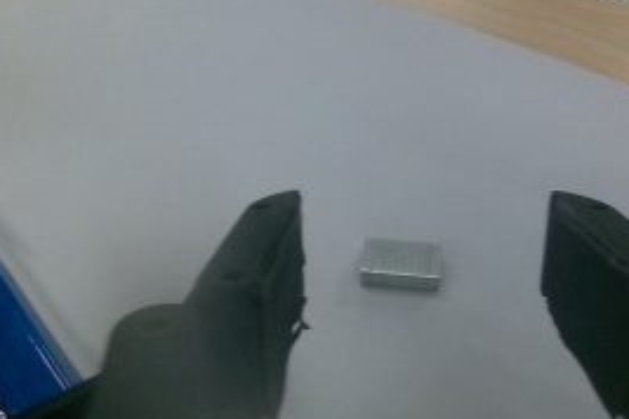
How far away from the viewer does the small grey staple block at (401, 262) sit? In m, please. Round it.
0.16 metres, roughly.
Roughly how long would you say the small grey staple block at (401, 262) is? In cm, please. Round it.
About 2 centimetres, I think.
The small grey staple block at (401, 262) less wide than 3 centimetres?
yes
